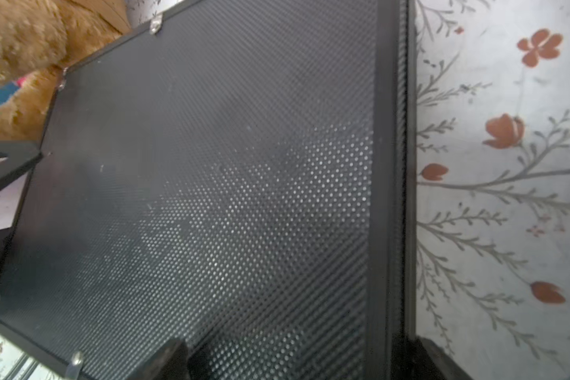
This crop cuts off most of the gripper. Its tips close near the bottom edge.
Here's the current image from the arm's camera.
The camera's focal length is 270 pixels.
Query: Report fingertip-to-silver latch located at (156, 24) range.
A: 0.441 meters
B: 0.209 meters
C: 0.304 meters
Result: B: 0.209 meters
